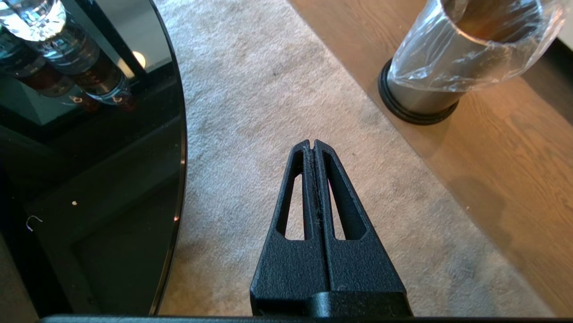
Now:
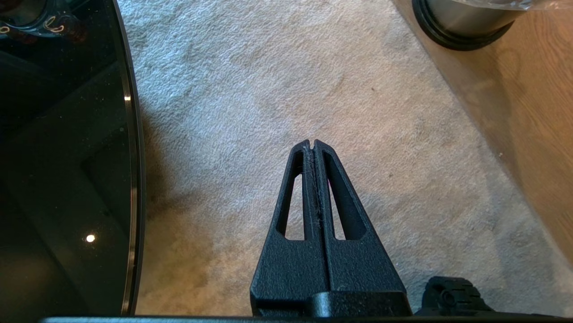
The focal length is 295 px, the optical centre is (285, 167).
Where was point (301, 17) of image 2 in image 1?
[293, 101]
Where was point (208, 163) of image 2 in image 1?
[213, 215]
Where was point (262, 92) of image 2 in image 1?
[261, 157]
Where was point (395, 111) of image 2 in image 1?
[373, 171]
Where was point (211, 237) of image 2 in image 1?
[212, 286]
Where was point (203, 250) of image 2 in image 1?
[203, 300]
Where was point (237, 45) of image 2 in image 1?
[242, 121]
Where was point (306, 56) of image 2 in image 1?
[298, 129]
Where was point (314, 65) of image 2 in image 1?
[304, 135]
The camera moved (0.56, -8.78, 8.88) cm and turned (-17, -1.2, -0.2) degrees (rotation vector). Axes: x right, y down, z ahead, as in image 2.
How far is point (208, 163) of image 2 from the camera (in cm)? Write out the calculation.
Match in image 1: (213, 215)
Lens distortion: small
Without the rotation = (213, 215) rotated by (17, 1.2, 0.2) degrees = (220, 127)
Parallax in y = 127 - 163 = -36 px
Pixels from centre = 127 - 167 = -40 px
Depth = (focal length * move down - pixels from centre * move ahead) / parallax = (295 * (-8.78) - (-40) * 8.88) / (-36) = (-2590.1 - (-355.2)) / (-36) = -2234.9 / (-36) = 62.1 cm
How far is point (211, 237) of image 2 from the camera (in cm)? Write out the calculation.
Match in image 1: (212, 286)
Lens distortion: small
Without the rotation = (212, 286) rotated by (17, 1.2, 0.2) degrees = (223, 192)
Parallax in y = 192 - 237 = -45 px
Pixels from centre = 192 - 167 = 25 px
Depth = (focal length * move down - pixels from centre * move ahead) / parallax = (295 * (-8.78) - 25 * 8.88) / (-45) = (-2590.1 - 222) / (-45) = -2812.1 / (-45) = 62.5 cm
